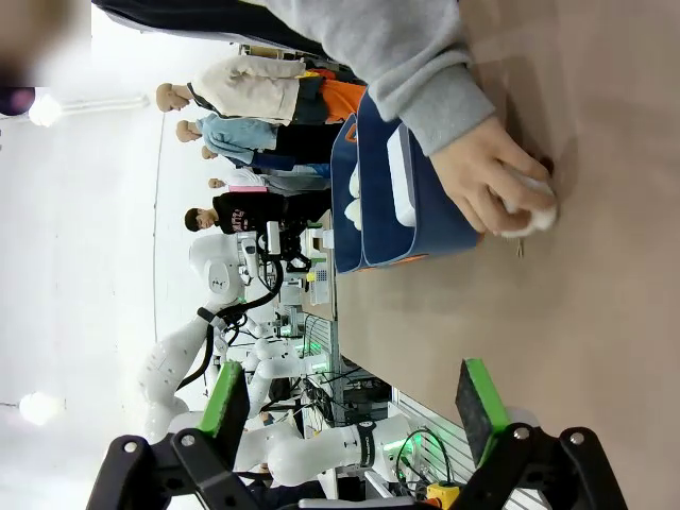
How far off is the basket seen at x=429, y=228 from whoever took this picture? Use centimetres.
41.3 cm.
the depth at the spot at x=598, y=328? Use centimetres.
26.9 cm.
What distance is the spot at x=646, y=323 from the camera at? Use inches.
8.7 in.
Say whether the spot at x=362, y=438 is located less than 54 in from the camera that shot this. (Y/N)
Y.
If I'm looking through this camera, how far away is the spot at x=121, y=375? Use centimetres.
404.4 cm.
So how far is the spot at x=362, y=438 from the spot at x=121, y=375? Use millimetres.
4246 mm.
